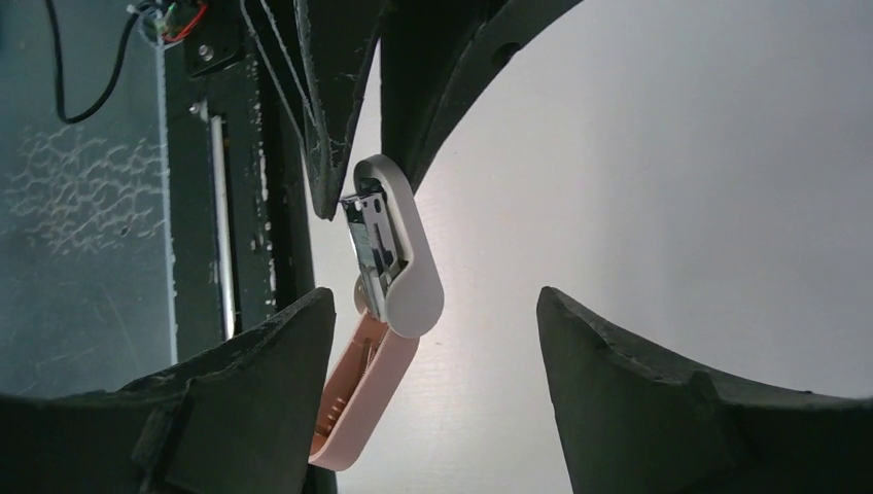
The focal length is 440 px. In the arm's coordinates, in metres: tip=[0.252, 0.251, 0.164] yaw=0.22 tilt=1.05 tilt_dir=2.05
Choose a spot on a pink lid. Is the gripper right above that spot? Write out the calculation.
Pink lid: at (360, 401)
Where the gripper would land: (453, 298)
Offset right in the picture ≈ -0.030 m
Offset up in the picture ≈ -0.037 m
Picture right, in the arm's axes = (cos(yaw), sin(yaw)) = (cos(0.22), sin(0.22)) = (0.976, 0.218)
Picture up, in the arm's axes = (-sin(yaw), cos(yaw)) = (-0.218, 0.976)
Move = offset right * picture right + offset up * picture up = -0.030 * (0.976, 0.218) + (-0.037) * (-0.218, 0.976) = (-0.021, -0.043) m
Goal = tip + move = (0.252, 0.251) + (-0.021, -0.043) = (0.231, 0.208) m
Distance to move = sqrt((-0.021)^2 + (-0.043)^2) = 0.048 m
Lined up (within 0.02 m)? 0.048 >= 0.02, so no
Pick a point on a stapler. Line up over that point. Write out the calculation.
Stapler: at (412, 273)
Where the gripper would land: (453, 298)
Offset right in the picture ≈ -0.011 m
Offset up in the picture ≈ 0.009 m
Picture right, in the arm's axes = (cos(yaw), sin(yaw)) = (cos(0.22), sin(0.22)) = (0.976, 0.218)
Picture up, in the arm's axes = (-sin(yaw), cos(yaw)) = (-0.218, 0.976)
Move = offset right * picture right + offset up * picture up = -0.011 * (0.976, 0.218) + 0.009 * (-0.218, 0.976) = (-0.013, 0.006) m
Goal = tip + move = (0.252, 0.251) + (-0.013, 0.006) = (0.239, 0.257) m
Distance to move = sqrt((-0.013)^2 + 0.006^2) = 0.014 m
Lined up to begin with (within 0.02 m)? 0.014 < 0.02, so yes
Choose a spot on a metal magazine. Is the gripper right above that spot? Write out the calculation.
Metal magazine: at (371, 242)
Where the gripper would land: (453, 298)
Offset right in the picture ≈ -0.023 m
Offset up in the picture ≈ 0.020 m
Picture right, in the arm's axes = (cos(yaw), sin(yaw)) = (cos(0.22), sin(0.22)) = (0.976, 0.218)
Picture up, in the arm's axes = (-sin(yaw), cos(yaw)) = (-0.218, 0.976)
Move = offset right * picture right + offset up * picture up = -0.023 * (0.976, 0.218) + 0.020 * (-0.218, 0.976) = (-0.027, 0.015) m
Goal = tip + move = (0.252, 0.251) + (-0.027, 0.015) = (0.225, 0.266) m
Distance to move = sqrt((-0.027)^2 + 0.015^2) = 0.031 m
Lined up (within 0.02 m)? 0.031 >= 0.02, so no
